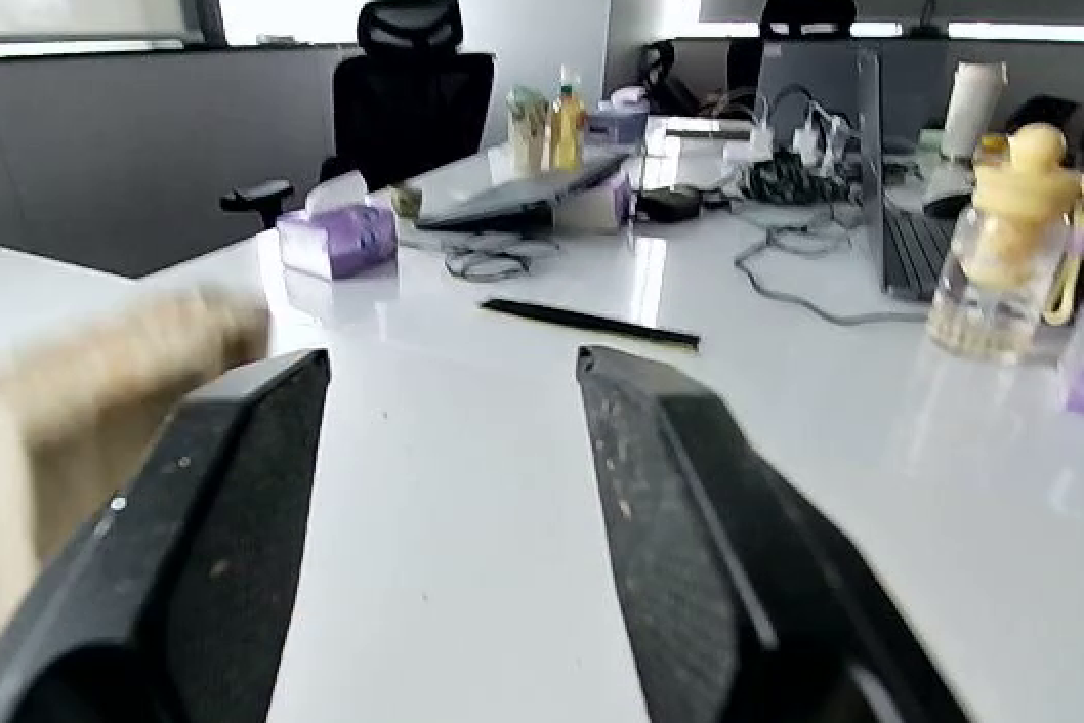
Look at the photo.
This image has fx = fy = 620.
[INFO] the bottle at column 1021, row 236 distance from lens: 50 centimeters.
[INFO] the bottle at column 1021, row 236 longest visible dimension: 19 centimeters.
